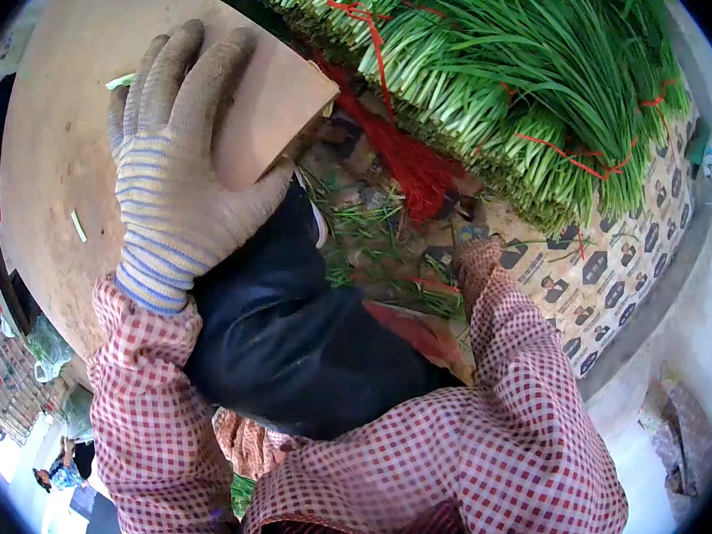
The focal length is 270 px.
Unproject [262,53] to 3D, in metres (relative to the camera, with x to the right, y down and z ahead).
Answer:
(-0.053, -0.120, 0.112)

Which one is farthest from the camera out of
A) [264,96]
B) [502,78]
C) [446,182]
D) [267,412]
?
[446,182]

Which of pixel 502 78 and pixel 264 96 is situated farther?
pixel 502 78

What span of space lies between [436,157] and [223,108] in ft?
1.489

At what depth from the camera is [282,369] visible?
0.188 meters

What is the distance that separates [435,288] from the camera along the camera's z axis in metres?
0.666

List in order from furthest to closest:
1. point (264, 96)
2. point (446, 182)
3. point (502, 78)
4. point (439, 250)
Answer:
point (439, 250) → point (446, 182) → point (502, 78) → point (264, 96)

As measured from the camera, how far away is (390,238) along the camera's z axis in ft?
1.954

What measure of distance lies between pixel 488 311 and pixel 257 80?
374 mm

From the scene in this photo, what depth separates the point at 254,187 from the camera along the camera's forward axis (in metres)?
0.151

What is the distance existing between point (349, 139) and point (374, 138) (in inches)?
1.92

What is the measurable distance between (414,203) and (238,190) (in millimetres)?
453

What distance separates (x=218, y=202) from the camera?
13.2 cm

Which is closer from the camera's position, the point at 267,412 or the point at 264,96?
the point at 264,96

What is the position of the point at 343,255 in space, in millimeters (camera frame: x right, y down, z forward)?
(-29, -27, 634)

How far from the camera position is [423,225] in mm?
578

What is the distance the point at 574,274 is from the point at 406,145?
65.2 centimetres

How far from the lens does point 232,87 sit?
12.1cm

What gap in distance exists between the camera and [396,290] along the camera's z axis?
2.262ft

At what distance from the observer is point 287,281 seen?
0.234 metres

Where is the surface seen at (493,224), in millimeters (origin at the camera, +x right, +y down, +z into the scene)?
(324, -99, 580)

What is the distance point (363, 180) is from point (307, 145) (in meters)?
0.135
